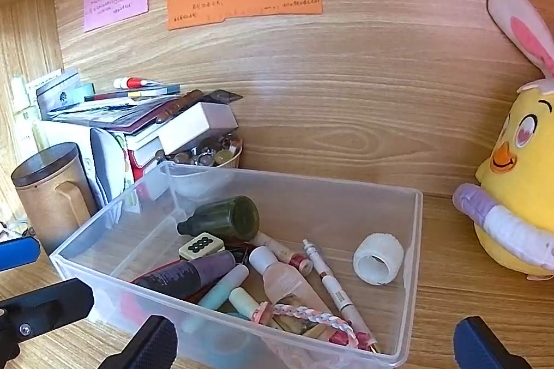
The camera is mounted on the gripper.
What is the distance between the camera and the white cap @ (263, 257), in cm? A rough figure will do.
That's 28 centimetres.
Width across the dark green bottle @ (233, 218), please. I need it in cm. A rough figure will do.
I'd say 3 centimetres.
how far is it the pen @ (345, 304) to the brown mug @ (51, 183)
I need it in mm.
I'd say 313 millimetres.
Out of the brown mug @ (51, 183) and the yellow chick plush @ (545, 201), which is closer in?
It's the yellow chick plush.
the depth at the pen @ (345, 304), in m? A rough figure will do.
The pen @ (345, 304) sits about 0.25 metres away.
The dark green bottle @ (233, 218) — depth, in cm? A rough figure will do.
Approximately 28 centimetres.
